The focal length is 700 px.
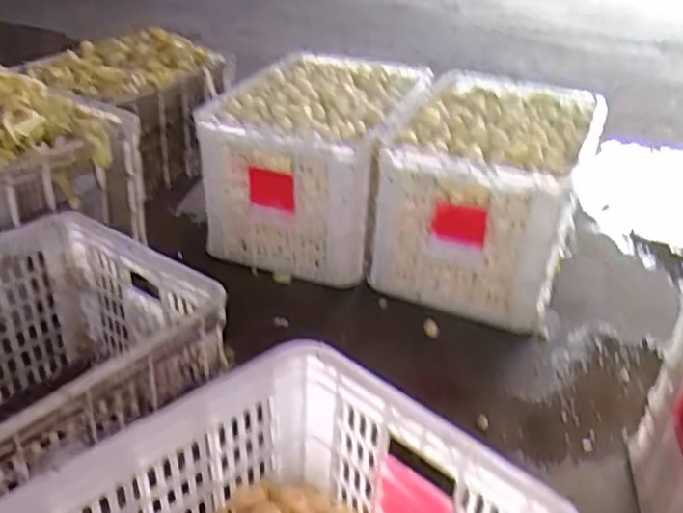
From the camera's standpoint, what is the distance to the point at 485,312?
4.256ft

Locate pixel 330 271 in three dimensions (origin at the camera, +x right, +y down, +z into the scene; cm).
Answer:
(-2.2, 2.9, 136.2)

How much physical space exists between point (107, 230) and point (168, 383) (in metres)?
0.243

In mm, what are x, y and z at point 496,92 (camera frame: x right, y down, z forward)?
(342, -364, 1554)

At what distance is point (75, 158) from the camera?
3.936 feet

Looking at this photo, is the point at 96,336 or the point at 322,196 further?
the point at 322,196

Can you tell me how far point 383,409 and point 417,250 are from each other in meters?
0.616

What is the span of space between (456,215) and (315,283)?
1.026 ft

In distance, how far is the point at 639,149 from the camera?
204.2 centimetres

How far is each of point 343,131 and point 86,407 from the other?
720 mm

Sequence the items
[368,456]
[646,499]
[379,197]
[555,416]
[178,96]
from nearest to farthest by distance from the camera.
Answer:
[368,456], [646,499], [555,416], [379,197], [178,96]

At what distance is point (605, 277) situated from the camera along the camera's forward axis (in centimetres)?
156.1

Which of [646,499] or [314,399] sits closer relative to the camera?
[314,399]

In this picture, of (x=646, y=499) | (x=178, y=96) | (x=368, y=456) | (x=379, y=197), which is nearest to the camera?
(x=368, y=456)

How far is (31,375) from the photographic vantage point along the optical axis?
1.054 meters

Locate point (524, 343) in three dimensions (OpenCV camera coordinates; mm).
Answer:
(336, 161, 1293)

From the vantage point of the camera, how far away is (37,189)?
1.161 meters

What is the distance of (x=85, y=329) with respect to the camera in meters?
1.125

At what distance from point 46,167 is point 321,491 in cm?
68.5

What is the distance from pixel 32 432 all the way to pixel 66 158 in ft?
2.087

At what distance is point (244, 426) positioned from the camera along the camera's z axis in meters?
0.733

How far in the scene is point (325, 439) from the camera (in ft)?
2.585
